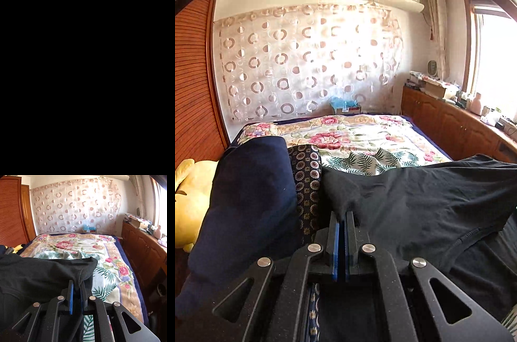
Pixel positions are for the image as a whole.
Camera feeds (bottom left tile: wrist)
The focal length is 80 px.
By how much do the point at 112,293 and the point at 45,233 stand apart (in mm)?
2212

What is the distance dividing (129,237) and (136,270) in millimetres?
705

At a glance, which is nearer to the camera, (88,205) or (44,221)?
(88,205)

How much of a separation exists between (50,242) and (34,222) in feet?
4.34

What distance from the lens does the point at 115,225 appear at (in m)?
1.73

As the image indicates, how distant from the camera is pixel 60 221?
1.81 m

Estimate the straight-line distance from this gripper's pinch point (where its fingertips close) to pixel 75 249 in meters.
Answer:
0.82

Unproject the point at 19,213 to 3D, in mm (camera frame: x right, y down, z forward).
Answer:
(-989, -752, 823)

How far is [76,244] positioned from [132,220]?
1.24 metres

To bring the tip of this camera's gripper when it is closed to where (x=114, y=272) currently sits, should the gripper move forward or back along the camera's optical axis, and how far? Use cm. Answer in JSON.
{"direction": "forward", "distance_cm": 51.5}

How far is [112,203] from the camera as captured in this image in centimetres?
143.0

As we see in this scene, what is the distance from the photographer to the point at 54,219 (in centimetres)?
178.0

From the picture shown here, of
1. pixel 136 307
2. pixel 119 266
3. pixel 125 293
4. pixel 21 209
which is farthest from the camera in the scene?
pixel 21 209

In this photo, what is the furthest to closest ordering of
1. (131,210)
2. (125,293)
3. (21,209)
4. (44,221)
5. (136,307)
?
1. (44,221)
2. (131,210)
3. (21,209)
4. (125,293)
5. (136,307)

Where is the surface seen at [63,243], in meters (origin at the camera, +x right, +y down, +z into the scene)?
(-0.280, -0.204, 1.093)

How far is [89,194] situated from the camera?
1.38 m

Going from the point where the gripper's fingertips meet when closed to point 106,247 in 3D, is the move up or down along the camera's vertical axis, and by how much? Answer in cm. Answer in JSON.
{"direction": "up", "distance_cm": 18.8}

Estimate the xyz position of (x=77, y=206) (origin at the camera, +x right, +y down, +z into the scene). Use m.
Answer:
(-0.100, -1.208, 1.575)

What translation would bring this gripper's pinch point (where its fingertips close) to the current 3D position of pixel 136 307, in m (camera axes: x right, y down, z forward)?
(0.358, 0.257, 0.234)

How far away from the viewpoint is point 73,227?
1892 millimetres

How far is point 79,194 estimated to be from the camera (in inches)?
54.82

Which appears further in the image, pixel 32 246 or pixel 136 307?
pixel 32 246

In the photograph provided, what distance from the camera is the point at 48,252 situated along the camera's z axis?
2.505ft

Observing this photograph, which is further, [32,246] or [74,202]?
[74,202]

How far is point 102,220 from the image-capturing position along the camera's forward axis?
5.598 feet

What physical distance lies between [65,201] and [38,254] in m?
1.51

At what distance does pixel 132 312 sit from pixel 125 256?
656mm
